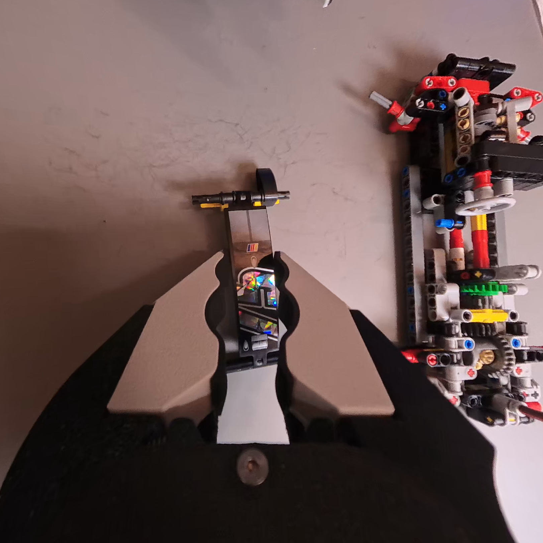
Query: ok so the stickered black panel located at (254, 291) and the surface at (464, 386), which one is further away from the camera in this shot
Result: The surface at (464, 386) is farther.
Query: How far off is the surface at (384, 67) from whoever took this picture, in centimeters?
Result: The surface at (384, 67) sits about 20 centimeters away.
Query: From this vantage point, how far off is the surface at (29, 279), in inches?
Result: That's 5 inches.
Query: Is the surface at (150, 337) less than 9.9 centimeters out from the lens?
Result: Yes.
